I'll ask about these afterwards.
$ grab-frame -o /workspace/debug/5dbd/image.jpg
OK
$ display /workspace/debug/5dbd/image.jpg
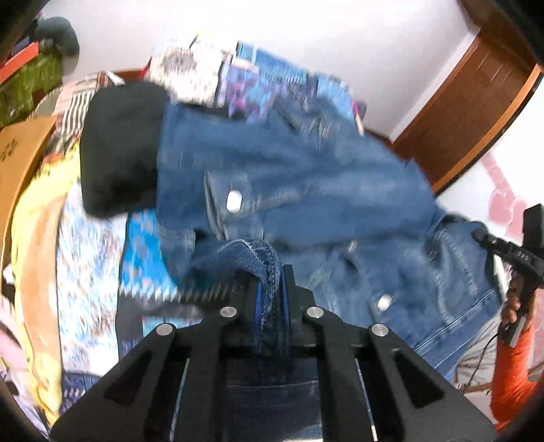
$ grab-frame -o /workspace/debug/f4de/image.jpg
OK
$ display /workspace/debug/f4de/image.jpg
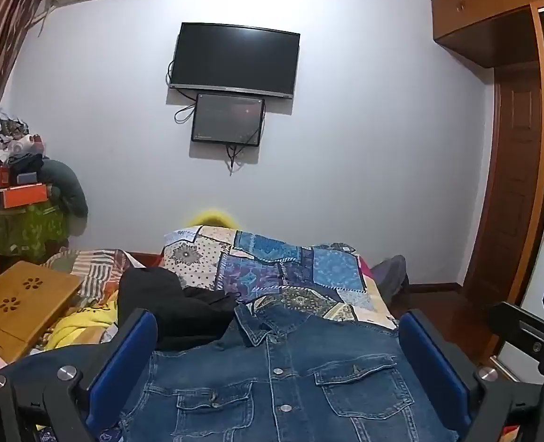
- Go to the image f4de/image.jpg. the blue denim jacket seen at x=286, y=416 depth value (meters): 0.32
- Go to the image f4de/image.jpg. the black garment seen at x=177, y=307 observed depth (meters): 0.57
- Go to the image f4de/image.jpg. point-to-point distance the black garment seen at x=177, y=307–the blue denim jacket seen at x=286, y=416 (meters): 0.34
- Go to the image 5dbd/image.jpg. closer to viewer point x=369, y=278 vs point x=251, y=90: point x=369, y=278
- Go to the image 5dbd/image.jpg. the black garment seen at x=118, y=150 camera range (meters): 0.18
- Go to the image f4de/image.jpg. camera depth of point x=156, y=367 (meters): 0.48
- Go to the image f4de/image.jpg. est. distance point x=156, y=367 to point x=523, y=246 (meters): 2.31
